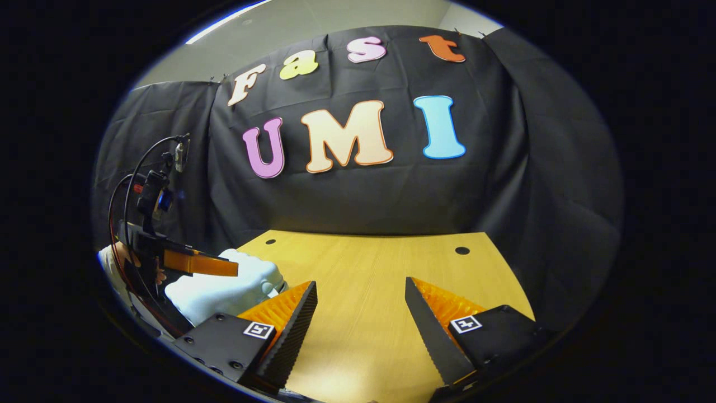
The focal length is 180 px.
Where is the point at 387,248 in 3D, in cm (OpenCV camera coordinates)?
(11.0, 18.1, 64.5)

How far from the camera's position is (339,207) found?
0.778 m

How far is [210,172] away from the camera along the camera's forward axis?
0.864 m

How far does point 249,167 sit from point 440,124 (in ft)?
3.077

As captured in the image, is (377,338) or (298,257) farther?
(298,257)

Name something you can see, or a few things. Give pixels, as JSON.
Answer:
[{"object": "suitcase", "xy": [224, 288]}]

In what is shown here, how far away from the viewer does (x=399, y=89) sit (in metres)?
0.595

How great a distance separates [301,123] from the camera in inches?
27.48

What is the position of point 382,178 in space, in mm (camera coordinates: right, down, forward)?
(96, -126, 710)

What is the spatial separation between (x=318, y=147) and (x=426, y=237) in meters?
0.624

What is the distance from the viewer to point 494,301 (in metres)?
0.293

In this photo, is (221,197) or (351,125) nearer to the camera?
(351,125)

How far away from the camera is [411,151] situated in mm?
658

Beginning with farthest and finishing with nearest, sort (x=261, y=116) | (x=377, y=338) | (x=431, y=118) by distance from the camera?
1. (x=261, y=116)
2. (x=431, y=118)
3. (x=377, y=338)

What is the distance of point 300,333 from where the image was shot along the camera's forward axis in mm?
82

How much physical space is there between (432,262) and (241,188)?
3.283 ft

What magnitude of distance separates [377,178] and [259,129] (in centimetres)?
66.5

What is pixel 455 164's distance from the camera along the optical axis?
632mm
